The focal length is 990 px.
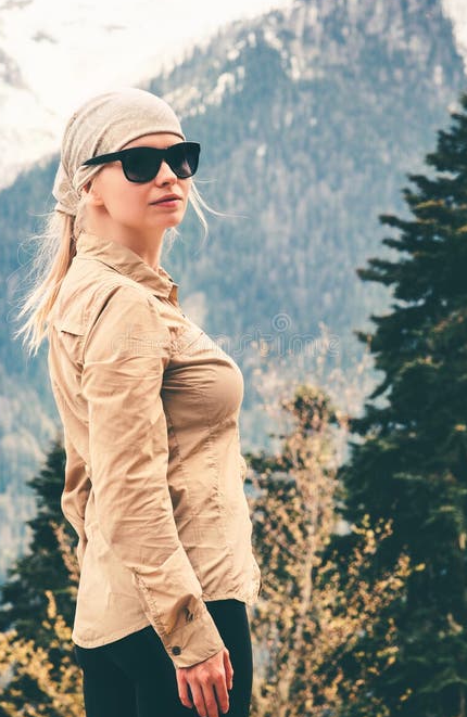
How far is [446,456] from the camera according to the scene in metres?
12.3

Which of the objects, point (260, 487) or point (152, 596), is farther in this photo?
point (260, 487)

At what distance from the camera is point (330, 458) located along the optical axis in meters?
11.6

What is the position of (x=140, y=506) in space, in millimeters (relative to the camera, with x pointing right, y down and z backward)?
(-158, 251, -1691)

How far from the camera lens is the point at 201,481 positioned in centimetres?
182

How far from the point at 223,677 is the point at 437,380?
10.9 meters

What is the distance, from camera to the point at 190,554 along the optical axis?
1.80 metres

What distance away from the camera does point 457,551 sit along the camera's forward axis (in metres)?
11.7

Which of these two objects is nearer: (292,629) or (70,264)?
(70,264)

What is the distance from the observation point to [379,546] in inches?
491

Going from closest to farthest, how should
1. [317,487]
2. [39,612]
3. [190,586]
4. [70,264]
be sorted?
[190,586], [70,264], [317,487], [39,612]

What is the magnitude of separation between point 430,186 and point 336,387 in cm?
395

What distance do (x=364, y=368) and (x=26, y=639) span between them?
234 inches

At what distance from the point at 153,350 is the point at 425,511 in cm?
1104

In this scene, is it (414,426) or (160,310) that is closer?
(160,310)

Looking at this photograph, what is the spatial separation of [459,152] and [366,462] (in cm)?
449

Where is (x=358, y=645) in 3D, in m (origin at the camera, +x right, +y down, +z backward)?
(1.45, 3.32, -11.51)

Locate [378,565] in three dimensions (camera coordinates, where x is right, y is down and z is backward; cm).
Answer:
(179, 256, -1229)

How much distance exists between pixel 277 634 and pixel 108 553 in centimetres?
982

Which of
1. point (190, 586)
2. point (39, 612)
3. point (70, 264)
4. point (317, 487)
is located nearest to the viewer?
point (190, 586)

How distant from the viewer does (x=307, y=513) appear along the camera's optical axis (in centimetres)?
1166

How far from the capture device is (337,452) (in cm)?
1159

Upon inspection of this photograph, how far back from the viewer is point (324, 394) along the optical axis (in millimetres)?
12142
